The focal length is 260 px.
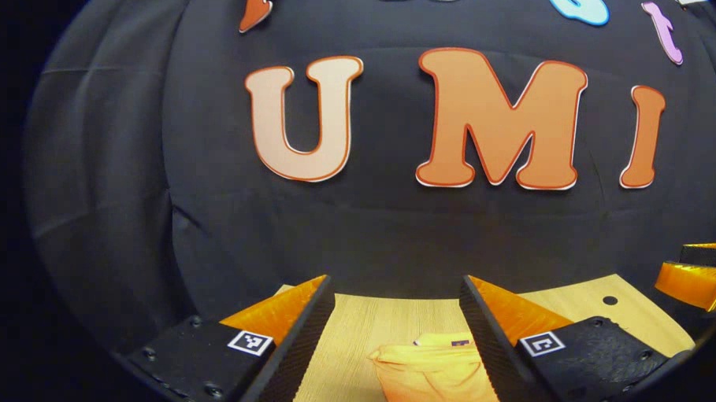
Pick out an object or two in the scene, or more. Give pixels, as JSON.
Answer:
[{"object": "shirt", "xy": [433, 378]}]

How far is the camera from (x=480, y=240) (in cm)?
53.9

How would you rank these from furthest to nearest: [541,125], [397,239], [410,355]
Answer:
[397,239] > [410,355] > [541,125]

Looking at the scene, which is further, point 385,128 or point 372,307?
point 372,307

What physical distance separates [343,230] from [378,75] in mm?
421

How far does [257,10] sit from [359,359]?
107.2cm

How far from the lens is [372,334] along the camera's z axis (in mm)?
555

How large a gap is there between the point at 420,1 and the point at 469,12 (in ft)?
0.389

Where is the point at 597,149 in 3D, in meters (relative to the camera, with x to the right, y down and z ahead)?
(0.528, -0.114, 0.360)

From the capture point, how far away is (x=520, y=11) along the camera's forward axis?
306mm

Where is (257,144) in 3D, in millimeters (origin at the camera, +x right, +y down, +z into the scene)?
(-271, -160, 615)

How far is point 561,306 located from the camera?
47.0 centimetres

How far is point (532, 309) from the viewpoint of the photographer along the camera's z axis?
8.4 cm

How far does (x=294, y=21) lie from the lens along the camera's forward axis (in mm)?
489

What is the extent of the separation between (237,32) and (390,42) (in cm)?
49.3

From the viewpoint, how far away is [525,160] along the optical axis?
0.429 metres

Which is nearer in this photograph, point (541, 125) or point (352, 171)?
point (541, 125)

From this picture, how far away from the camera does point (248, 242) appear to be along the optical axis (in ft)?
2.237
